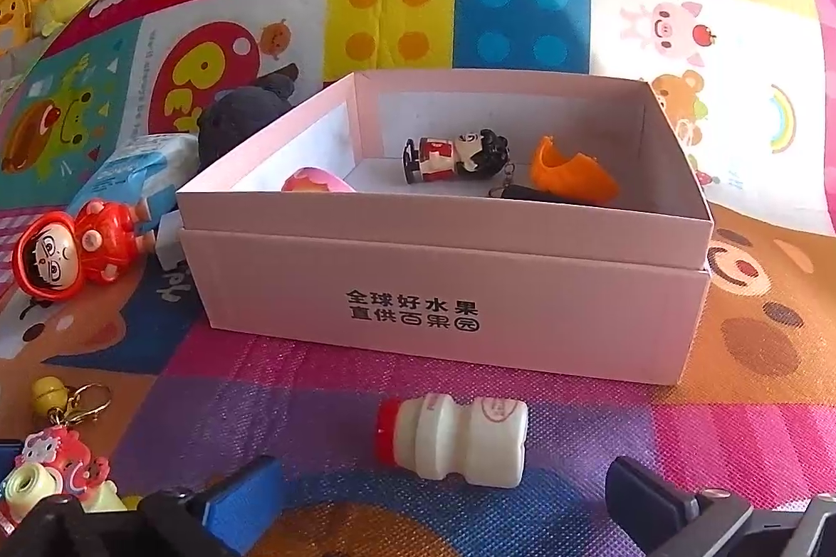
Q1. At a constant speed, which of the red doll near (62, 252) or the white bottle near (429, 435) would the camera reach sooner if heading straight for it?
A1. the white bottle

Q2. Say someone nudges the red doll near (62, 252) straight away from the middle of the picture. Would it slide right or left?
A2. left

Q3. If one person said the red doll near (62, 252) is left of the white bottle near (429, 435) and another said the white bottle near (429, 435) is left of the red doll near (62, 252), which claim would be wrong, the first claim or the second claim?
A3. the second claim

